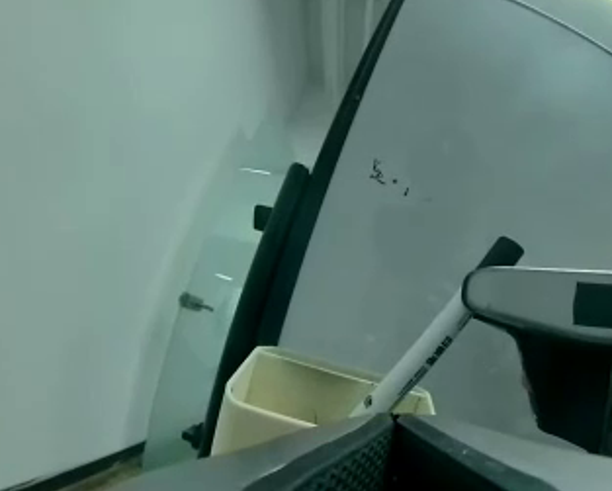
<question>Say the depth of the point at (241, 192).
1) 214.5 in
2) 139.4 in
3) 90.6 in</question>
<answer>3</answer>
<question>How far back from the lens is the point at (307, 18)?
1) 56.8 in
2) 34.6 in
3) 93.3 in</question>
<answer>3</answer>
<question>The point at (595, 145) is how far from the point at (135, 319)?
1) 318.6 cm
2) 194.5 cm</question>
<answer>2</answer>
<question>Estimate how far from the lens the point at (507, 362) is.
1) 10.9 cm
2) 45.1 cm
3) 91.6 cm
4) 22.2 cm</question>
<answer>4</answer>
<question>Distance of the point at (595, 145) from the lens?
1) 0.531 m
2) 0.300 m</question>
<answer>2</answer>
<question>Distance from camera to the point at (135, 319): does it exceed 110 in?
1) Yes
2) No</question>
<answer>2</answer>
